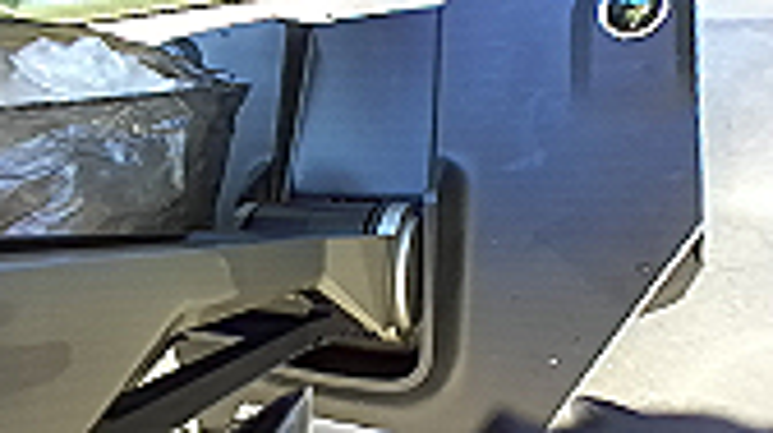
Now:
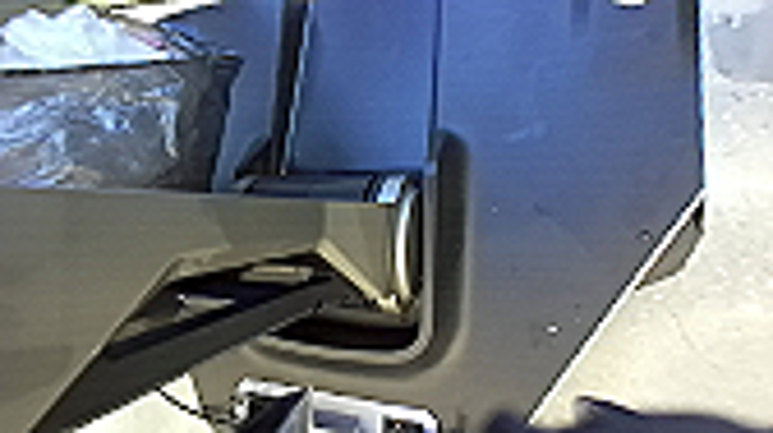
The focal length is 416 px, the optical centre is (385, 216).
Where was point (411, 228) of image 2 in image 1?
[411, 258]
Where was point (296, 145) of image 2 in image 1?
[298, 168]
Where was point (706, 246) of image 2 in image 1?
[706, 277]
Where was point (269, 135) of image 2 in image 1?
[271, 160]
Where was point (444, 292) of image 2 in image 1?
[441, 322]
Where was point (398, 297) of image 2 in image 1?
[397, 328]
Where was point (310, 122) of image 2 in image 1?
[312, 145]
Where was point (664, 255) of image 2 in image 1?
[664, 287]
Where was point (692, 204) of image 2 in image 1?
[692, 236]
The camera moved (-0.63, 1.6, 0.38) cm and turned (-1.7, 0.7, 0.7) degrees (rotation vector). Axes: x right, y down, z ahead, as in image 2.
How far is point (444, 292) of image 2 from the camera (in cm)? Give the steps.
In image 1: (441, 322)
Lens distortion: small
Corrected for the turn = (441, 322) rotated by (1.7, -0.7, -0.7) degrees = (437, 308)
Disparity in y = 308 - 292 = 16 px
Pixels from centre = 308 - 216 = 92 px
Depth = (focal length * move down - pixels from centre * move ahead) / disparity = (416 * 1.6 - 92 * 0.38) / 16 = (665.6 - 34.96) / 16 = 630.64 / 16 = 39.4 cm
